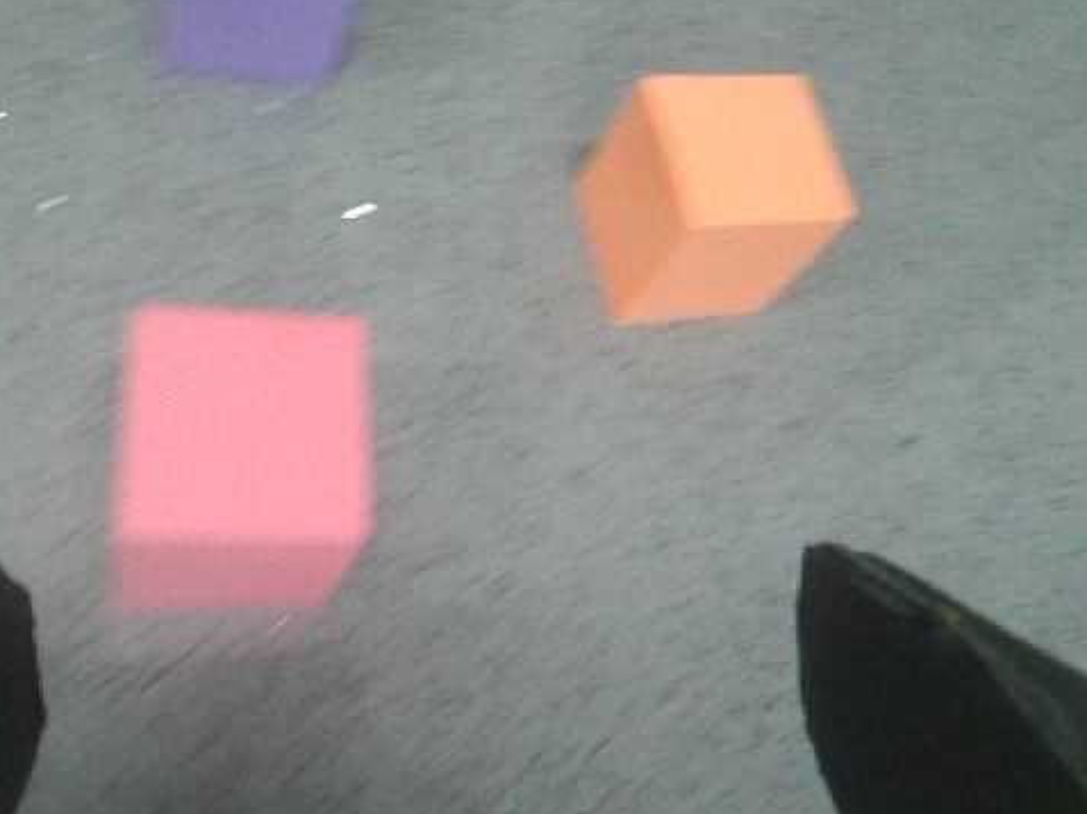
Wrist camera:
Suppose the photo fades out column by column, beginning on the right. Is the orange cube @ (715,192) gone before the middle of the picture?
Yes.
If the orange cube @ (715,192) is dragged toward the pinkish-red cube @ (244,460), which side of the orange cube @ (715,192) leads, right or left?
Left.
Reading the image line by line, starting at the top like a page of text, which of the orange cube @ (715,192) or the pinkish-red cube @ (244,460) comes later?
The pinkish-red cube.
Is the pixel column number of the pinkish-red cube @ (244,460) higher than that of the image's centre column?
No.
